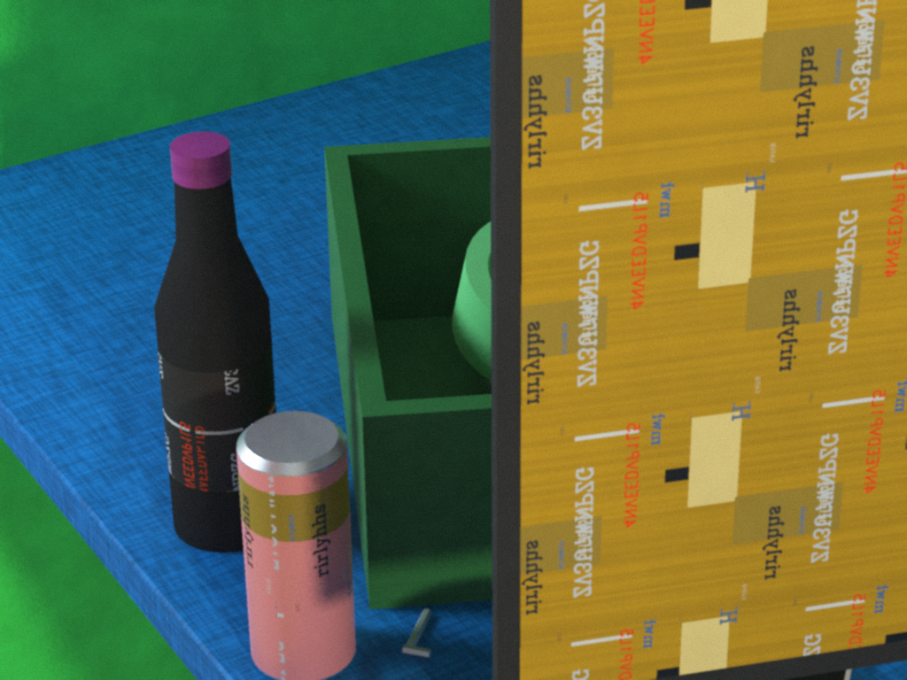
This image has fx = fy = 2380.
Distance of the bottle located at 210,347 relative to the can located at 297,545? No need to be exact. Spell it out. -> Thirteen centimetres.
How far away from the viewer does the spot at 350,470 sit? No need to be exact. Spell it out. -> One hundred thirty-five centimetres.
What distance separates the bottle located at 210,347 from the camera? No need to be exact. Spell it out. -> One hundred twenty-two centimetres.
